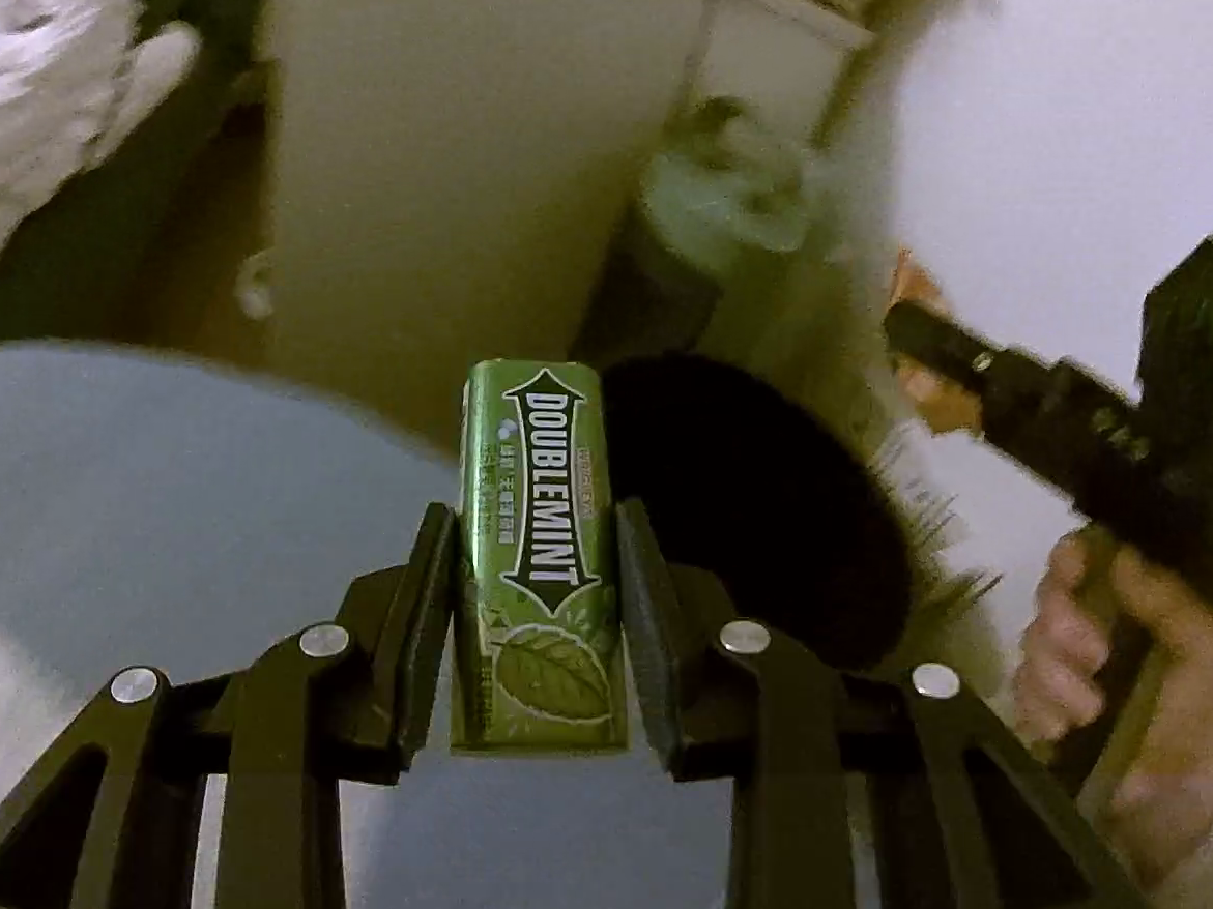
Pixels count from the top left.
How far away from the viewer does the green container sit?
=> Roughly 9.9 centimetres
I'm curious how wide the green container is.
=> Roughly 2.6 centimetres
